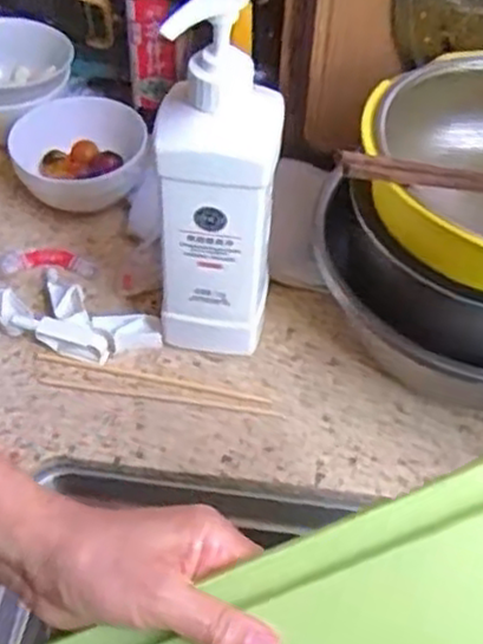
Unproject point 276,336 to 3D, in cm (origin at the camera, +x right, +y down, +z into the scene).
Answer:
(3.0, 1.2, 67.9)

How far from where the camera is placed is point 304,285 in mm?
700

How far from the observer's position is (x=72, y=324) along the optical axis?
0.65 m

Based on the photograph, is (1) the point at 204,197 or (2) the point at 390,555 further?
(1) the point at 204,197

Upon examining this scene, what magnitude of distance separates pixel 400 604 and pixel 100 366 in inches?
13.77

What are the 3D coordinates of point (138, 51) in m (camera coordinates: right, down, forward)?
(-0.101, -0.264, 0.781)

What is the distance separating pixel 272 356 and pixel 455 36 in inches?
12.20

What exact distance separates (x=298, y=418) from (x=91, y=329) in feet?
0.60

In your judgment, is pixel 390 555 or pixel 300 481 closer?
pixel 390 555

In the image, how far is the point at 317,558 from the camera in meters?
0.37

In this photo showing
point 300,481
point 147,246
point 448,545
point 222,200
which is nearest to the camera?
point 448,545

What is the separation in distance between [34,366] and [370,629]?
0.38m

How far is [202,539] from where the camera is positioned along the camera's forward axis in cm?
37.5

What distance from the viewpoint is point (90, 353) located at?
0.64 m

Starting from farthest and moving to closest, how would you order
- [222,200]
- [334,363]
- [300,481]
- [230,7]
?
[334,363]
[300,481]
[222,200]
[230,7]

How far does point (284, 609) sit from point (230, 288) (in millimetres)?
277

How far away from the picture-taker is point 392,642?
0.36 metres

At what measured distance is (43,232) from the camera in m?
0.75

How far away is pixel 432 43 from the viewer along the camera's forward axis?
690 millimetres

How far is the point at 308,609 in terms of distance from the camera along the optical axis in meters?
0.37

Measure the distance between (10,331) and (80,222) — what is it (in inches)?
5.99

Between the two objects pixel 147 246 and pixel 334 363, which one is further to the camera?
pixel 147 246

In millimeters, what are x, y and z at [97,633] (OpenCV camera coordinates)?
(-70, 151, 382)
